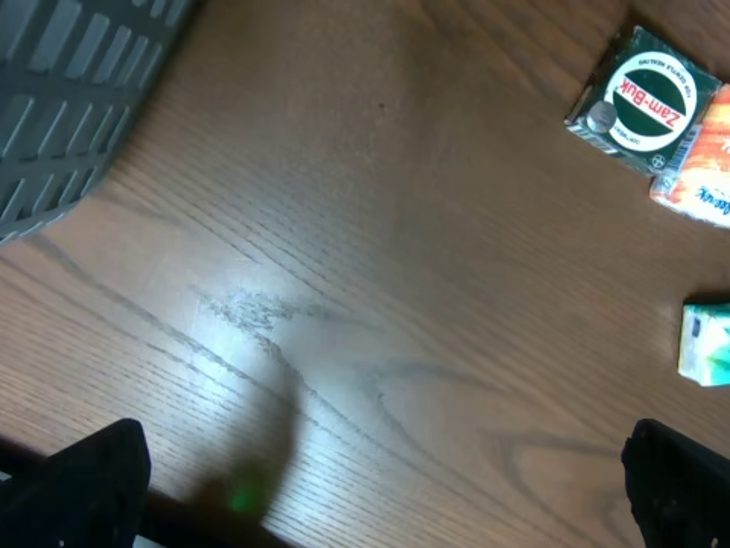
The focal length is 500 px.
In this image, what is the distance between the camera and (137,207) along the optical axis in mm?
321

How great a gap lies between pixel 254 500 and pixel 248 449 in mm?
42

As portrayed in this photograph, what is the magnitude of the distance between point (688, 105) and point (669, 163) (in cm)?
3.4

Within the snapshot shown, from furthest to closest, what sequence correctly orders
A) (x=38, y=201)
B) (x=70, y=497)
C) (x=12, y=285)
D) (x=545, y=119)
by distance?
(x=12, y=285)
(x=545, y=119)
(x=38, y=201)
(x=70, y=497)

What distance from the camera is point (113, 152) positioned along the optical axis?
304 millimetres

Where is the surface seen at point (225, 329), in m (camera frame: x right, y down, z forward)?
(-0.094, 0.038, 0.339)

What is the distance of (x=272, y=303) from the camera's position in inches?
13.19

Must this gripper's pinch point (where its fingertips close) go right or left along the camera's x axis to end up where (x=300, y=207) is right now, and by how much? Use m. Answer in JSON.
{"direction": "left", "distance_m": 0.044}

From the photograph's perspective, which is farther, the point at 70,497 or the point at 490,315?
the point at 490,315

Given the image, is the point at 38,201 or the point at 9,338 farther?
the point at 9,338

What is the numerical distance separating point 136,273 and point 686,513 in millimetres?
328

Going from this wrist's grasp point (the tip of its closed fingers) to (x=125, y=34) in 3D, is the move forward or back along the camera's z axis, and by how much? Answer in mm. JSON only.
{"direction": "forward", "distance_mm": 124}

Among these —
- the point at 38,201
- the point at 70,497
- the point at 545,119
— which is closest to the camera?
the point at 70,497

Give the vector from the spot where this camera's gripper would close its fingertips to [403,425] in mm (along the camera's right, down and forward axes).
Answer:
(26, 75, 260)

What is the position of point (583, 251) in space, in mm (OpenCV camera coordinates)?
(147, -15, 326)

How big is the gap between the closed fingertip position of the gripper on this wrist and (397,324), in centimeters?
24.4

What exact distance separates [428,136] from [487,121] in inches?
1.52

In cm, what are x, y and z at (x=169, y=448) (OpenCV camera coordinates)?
(-14.1, 12.6, 35.9)

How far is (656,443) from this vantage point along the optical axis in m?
0.081

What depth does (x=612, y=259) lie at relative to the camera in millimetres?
328

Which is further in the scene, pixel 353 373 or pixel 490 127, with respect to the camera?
pixel 353 373

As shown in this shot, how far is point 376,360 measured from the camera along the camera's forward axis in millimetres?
343

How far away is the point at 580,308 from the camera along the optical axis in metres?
0.335

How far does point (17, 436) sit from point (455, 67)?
15.46 inches

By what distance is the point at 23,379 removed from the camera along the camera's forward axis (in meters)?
0.347

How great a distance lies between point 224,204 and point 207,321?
0.081 meters

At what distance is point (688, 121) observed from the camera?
0.932 feet
